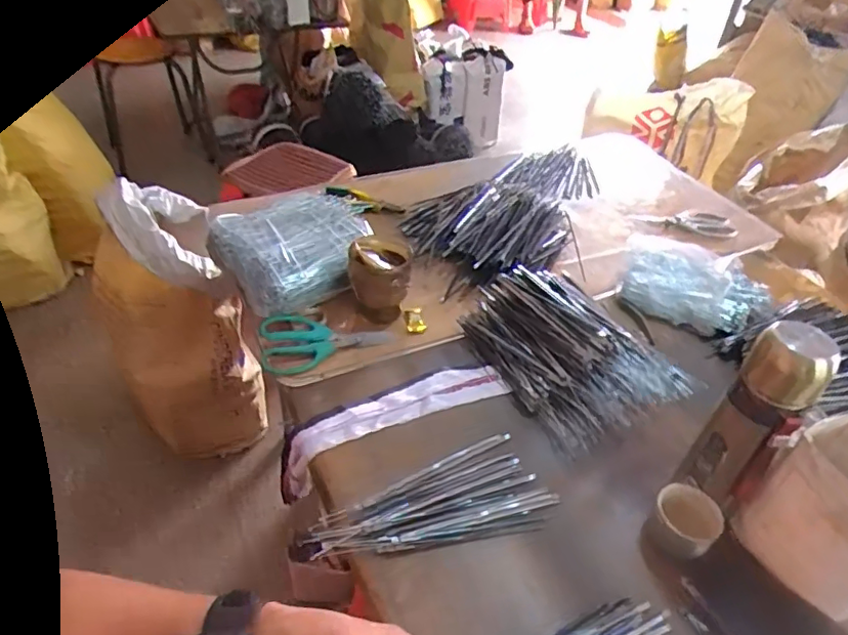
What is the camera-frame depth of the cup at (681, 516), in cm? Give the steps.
Opposite edges: (657, 493), (718, 539)
True span across the view ≈ 7.7 cm
Span in the image = √((718 − 657)² + (539 − 493)²) = 76 px
Focal length ≈ 580 px
Depth = focal length × true span ÷ span in the image = 580 × 7.7 ÷ 76 = 58.8 cm
